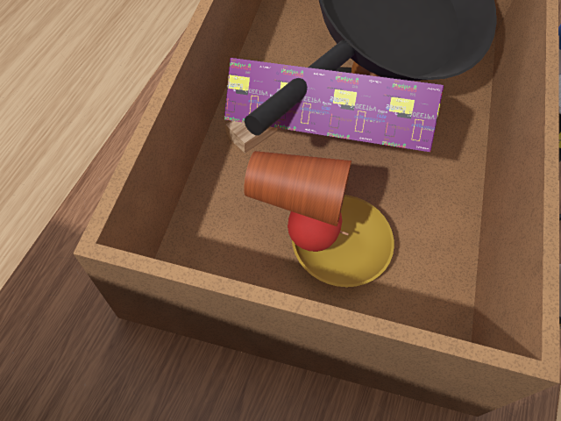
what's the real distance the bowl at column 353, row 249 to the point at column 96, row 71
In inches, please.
58.0

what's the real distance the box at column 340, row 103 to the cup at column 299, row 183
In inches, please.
3.6

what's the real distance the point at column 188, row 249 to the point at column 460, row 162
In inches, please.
14.8

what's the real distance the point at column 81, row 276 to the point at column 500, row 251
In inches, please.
18.4

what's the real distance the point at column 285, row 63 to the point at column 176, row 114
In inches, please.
10.6

